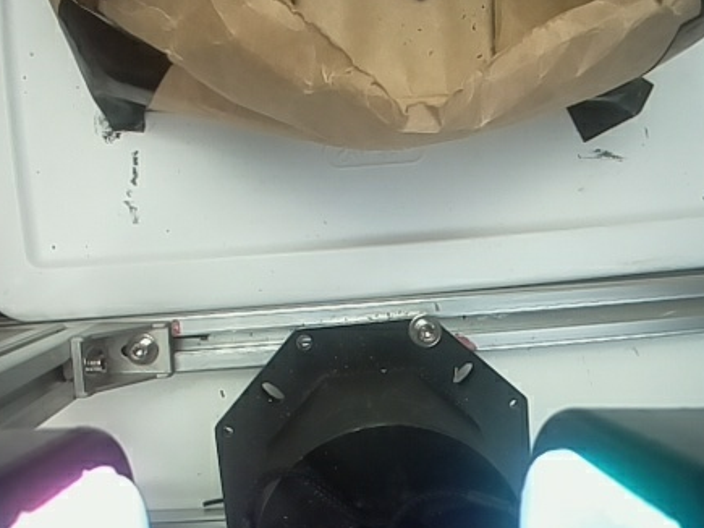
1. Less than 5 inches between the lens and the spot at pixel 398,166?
no
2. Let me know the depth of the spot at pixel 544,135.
11.1 inches
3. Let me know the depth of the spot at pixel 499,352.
11.1 inches
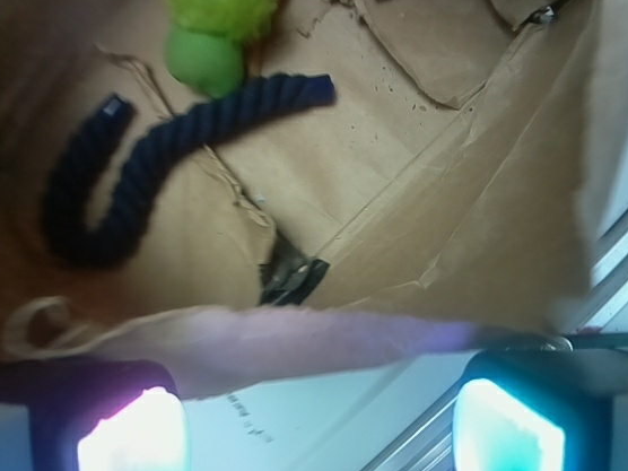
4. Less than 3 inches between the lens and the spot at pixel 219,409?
no
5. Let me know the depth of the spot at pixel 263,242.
7.3 inches
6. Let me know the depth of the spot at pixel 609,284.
7.3 inches
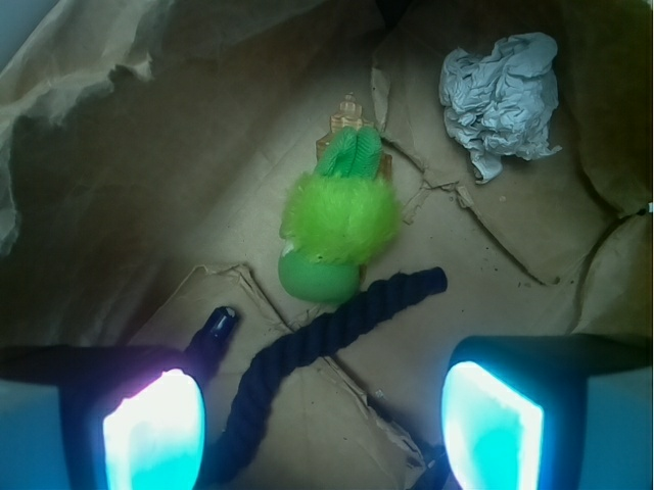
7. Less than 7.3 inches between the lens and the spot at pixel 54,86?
yes
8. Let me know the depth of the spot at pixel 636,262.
5.9 inches
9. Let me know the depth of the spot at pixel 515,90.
4.9 inches
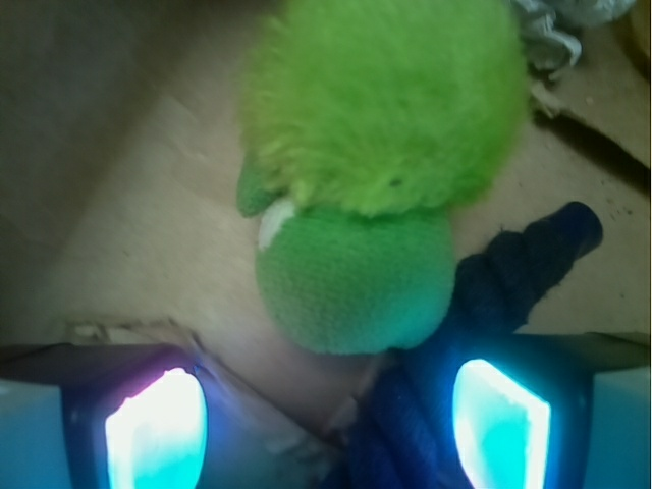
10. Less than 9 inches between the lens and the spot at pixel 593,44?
yes
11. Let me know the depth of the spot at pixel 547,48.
3.7 inches
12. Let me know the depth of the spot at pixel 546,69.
3.8 inches
